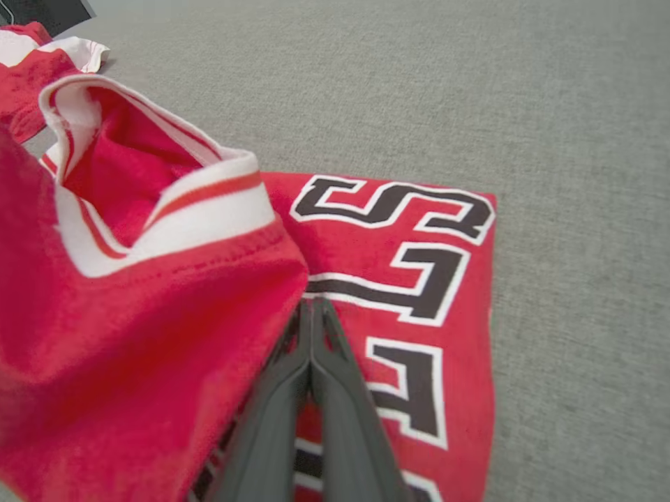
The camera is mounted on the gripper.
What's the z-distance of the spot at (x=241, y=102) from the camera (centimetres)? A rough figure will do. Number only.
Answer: 21
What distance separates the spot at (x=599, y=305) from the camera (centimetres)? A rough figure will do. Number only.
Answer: 11
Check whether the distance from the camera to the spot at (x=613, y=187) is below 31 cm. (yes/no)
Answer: yes
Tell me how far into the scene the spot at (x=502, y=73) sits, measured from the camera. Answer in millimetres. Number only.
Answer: 185
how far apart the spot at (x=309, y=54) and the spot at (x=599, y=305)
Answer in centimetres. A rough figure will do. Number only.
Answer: 21
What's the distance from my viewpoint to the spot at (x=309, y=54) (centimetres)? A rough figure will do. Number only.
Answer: 23
